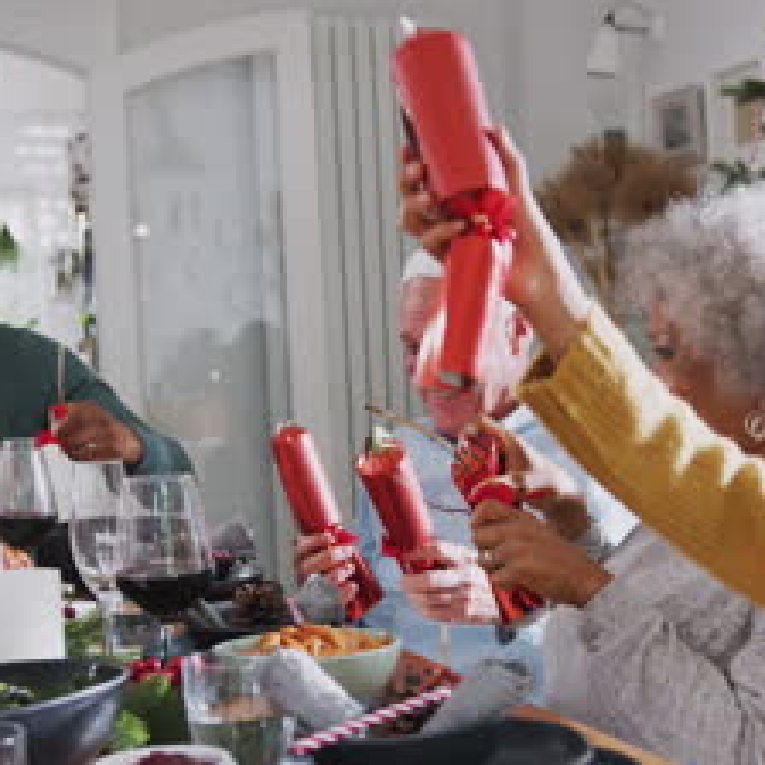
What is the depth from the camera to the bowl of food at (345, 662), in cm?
146.0
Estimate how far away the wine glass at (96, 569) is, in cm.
168.1
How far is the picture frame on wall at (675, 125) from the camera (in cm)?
484.4
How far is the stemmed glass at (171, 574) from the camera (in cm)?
153.0
